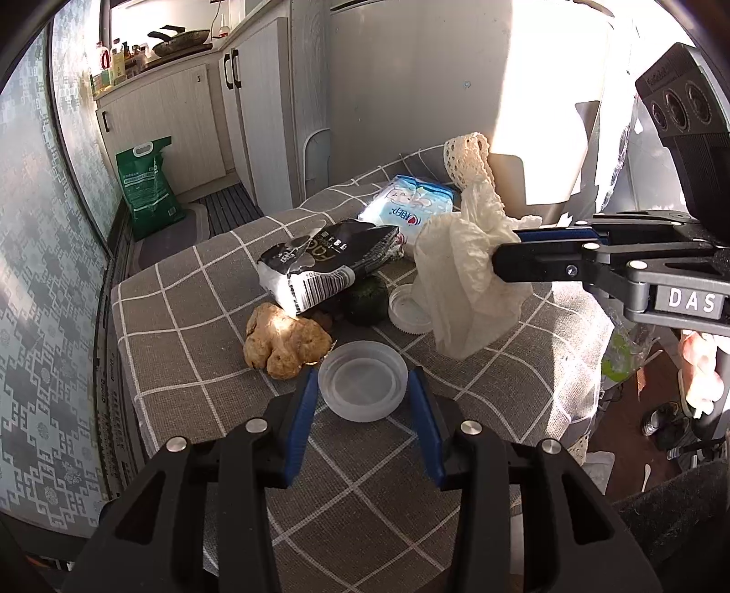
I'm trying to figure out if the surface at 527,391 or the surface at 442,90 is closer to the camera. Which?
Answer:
The surface at 527,391
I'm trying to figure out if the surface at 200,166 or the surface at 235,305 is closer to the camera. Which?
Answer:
The surface at 235,305
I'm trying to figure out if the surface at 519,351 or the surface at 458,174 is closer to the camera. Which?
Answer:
The surface at 519,351
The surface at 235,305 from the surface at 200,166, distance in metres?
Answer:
1.306m
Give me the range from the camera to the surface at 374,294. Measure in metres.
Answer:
0.151m
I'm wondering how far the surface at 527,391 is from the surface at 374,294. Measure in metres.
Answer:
0.094m
